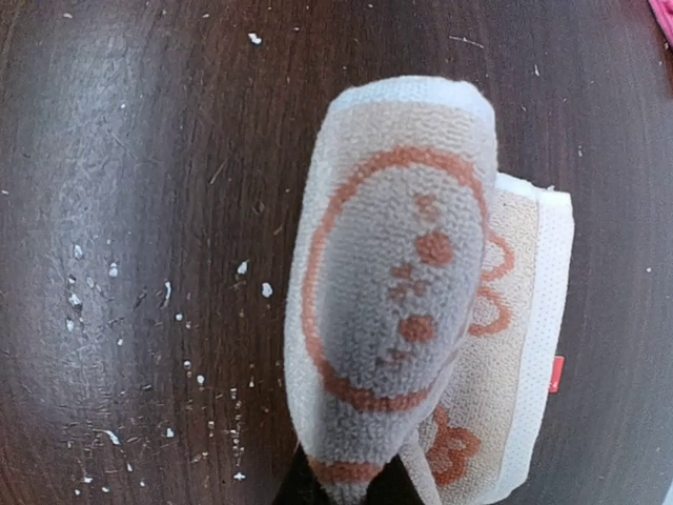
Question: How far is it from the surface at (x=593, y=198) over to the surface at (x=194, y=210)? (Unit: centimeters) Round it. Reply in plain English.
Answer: Straight-line distance, the surface at (x=593, y=198) to the surface at (x=194, y=210): 19 cm.

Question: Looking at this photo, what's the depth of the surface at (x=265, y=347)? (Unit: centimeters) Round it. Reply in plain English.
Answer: Along the camera's viewing axis, the surface at (x=265, y=347) is 11 cm out.

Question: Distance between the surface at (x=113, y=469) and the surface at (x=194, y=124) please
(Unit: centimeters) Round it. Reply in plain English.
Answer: The 3D distance between the surface at (x=113, y=469) and the surface at (x=194, y=124) comes to 12 cm.

